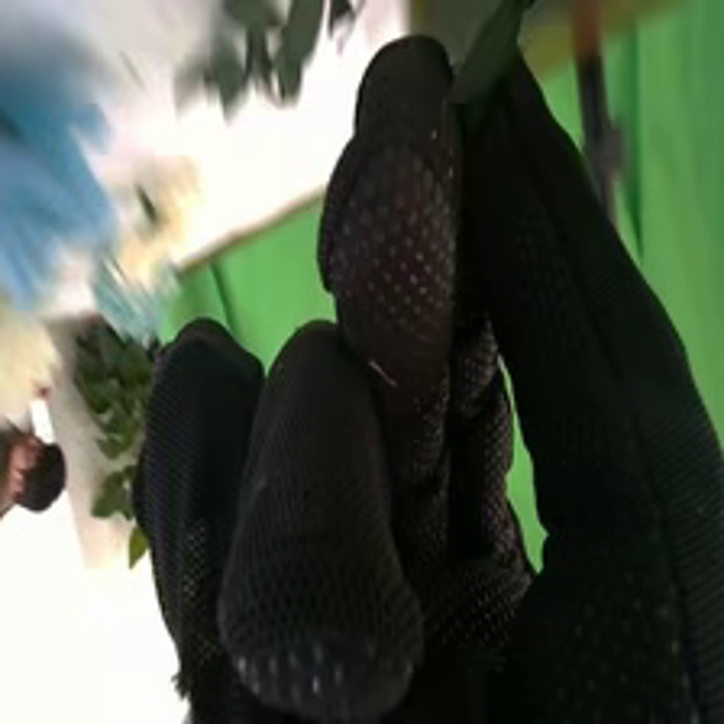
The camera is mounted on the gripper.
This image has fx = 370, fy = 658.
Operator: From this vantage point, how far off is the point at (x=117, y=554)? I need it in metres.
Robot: about 2.55 m
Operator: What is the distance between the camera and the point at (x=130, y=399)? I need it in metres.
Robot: about 2.55 m
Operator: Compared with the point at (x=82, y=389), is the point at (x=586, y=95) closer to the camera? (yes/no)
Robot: yes
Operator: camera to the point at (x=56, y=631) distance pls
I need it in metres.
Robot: about 2.42 m
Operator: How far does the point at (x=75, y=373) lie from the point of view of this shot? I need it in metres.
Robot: about 2.45 m
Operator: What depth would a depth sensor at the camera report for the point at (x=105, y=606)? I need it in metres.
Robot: about 2.50 m
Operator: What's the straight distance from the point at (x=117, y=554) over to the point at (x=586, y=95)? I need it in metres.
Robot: about 3.09 m
